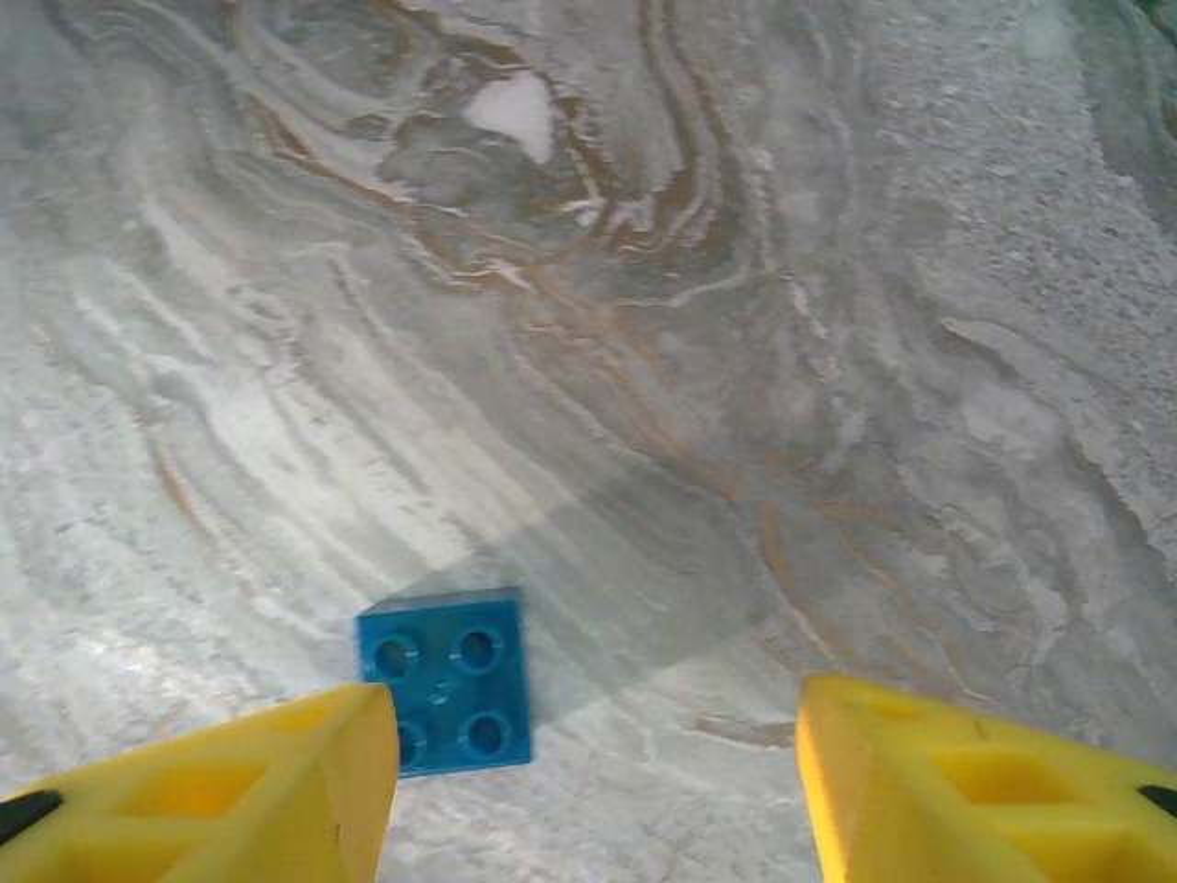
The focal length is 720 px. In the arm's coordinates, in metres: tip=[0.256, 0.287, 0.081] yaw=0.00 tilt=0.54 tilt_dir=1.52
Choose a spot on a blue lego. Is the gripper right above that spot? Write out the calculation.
Blue lego: at (447, 652)
Where the gripper would land: (588, 632)
Offset right in the image ~ -0.028 m
Offset up in the image ~ 0.000 m
Image right, in the arm's axes = (cos(yaw), sin(yaw)) = (cos(0.00), sin(0.00)) = (1.000, 0.000)
Image up, in the arm's axes = (-sin(yaw), cos(yaw)) = (0.000, 1.000)
Move = offset right * image right + offset up * image up = -0.028 * (1.000, 0.000) + 0.000 * (0.000, 1.000) = (-0.028, 0.000) m
Target = tip + move = (0.256, 0.287) + (-0.028, 0.000) = (0.228, 0.287) m
Length of the move = sqrt((-0.028)**2 + 0.000**2) = 0.028 m
Lined up (within 0.02 m)? 0.028 >= 0.02, so no
